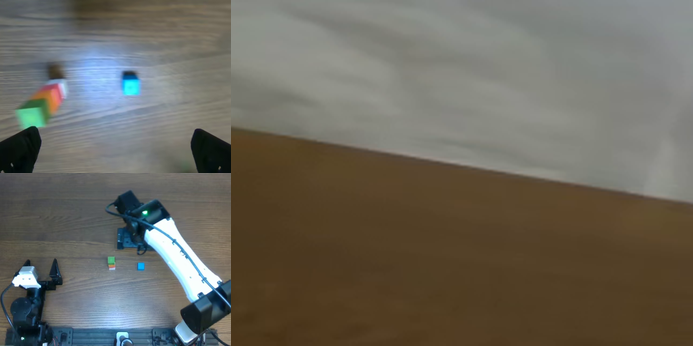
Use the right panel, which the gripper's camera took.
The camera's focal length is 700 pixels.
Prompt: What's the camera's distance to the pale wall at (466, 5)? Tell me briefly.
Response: Maybe 23.4 inches.

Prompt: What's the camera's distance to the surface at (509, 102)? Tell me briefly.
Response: Maybe 25.0 inches.

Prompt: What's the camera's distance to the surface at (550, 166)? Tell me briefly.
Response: Maybe 26.3 inches.

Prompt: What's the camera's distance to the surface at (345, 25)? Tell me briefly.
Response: Maybe 23.4 inches.

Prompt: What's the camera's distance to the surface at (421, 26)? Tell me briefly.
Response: Maybe 23.6 inches.

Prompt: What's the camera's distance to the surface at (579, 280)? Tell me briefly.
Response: Maybe 20.1 inches.

